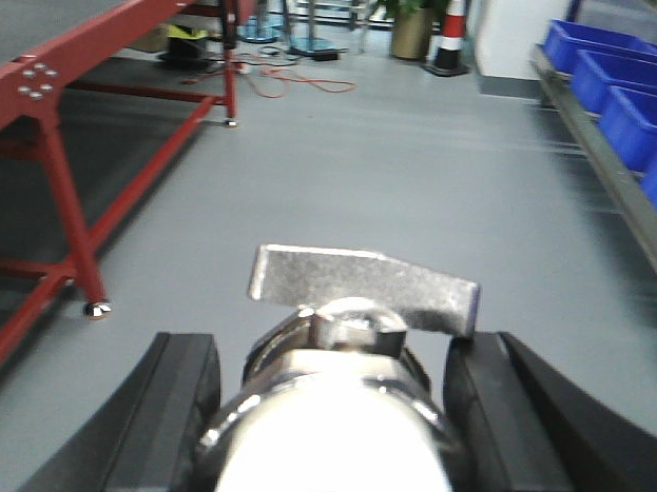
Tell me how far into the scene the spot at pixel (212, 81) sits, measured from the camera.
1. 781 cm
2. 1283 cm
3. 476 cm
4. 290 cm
4. 290 cm
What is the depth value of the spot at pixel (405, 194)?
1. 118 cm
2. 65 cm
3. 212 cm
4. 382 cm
3. 212 cm
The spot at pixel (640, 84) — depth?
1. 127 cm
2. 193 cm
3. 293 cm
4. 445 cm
2. 193 cm
